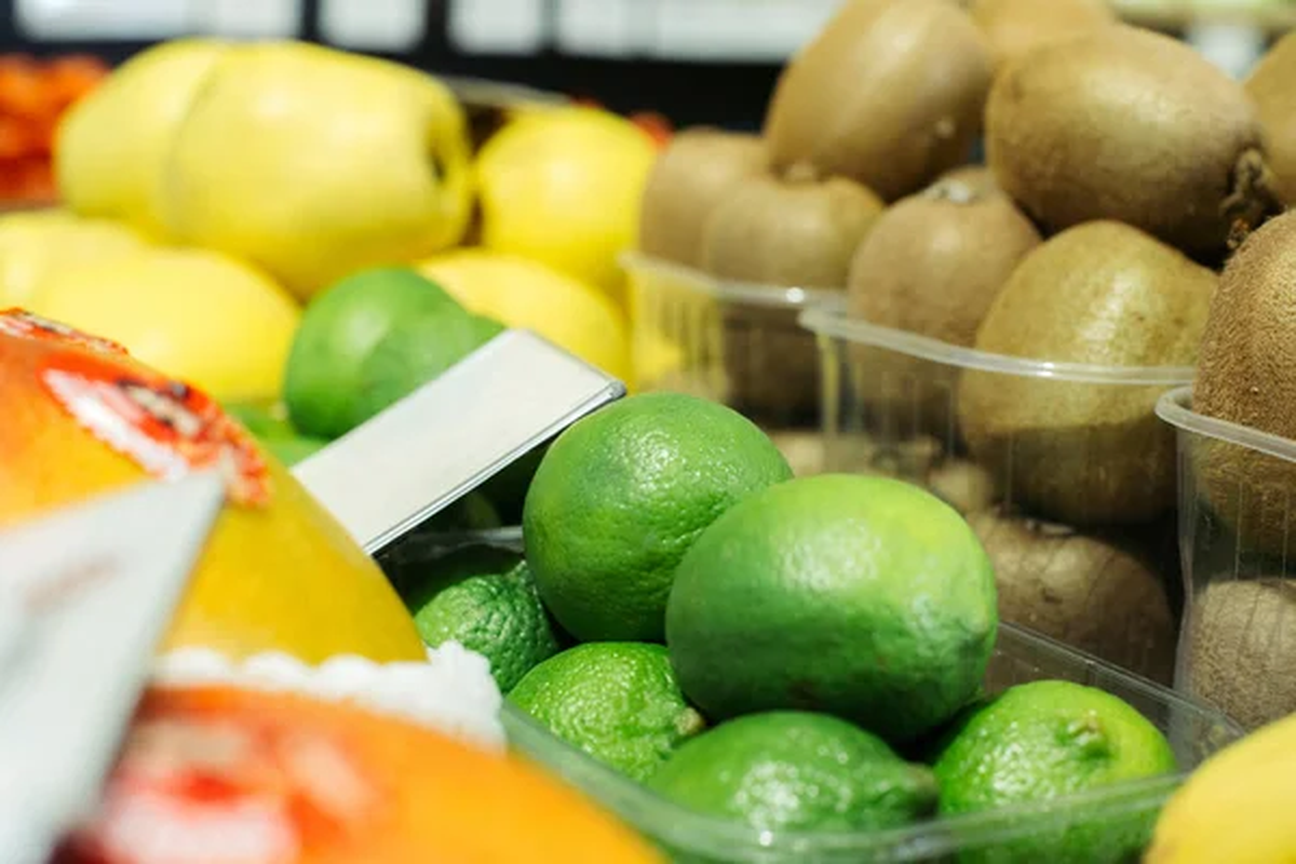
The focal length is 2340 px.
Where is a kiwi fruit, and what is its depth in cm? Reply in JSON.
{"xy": [1076, 413], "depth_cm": 54.5}
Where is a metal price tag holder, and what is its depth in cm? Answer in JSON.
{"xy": [454, 435], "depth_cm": 49.8}
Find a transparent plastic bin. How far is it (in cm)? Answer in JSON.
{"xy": [1027, 474], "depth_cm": 56.1}
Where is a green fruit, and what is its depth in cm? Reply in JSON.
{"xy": [834, 605], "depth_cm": 39.6}
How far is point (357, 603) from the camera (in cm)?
40.1
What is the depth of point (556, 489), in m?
0.457
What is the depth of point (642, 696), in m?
0.428
